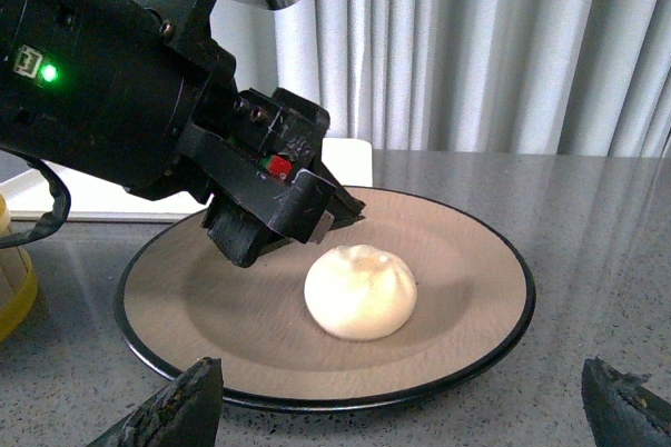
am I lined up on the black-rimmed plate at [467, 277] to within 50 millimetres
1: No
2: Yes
1
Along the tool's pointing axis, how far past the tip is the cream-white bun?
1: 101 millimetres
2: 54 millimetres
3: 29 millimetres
1
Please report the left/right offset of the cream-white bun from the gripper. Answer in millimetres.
left by 6 millimetres
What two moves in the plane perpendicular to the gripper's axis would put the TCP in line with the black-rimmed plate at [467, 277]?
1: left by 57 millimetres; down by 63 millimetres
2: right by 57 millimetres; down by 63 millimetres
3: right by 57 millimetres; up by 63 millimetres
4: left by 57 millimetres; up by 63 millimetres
2
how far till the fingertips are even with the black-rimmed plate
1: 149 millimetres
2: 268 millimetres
1
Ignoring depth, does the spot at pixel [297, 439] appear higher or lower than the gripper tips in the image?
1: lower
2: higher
1
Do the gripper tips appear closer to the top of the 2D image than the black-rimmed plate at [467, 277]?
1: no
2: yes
1
